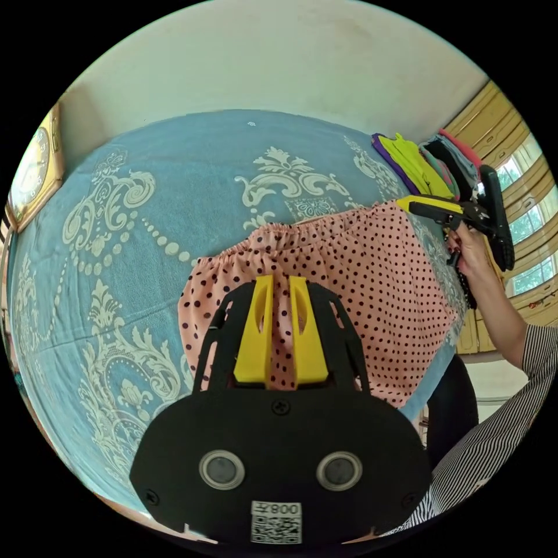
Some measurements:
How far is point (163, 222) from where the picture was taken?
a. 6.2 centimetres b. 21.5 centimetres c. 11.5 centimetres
b. 21.5 centimetres
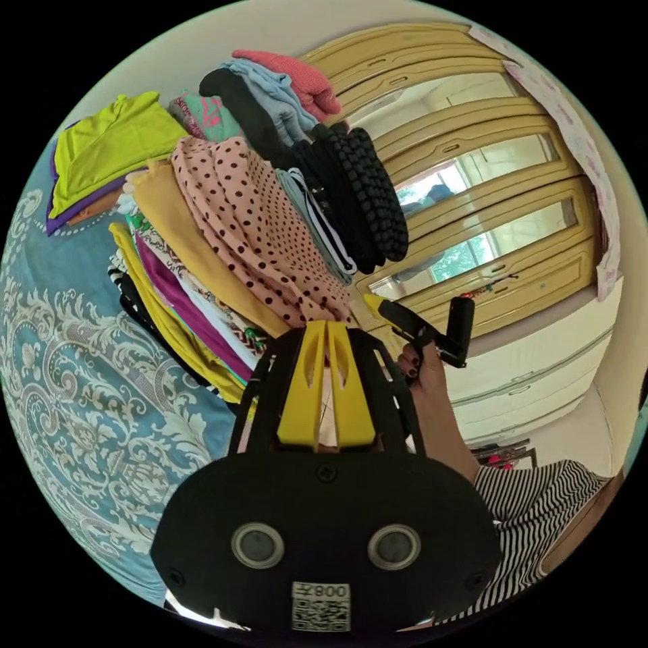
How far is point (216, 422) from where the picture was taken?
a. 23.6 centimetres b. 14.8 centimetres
a. 23.6 centimetres
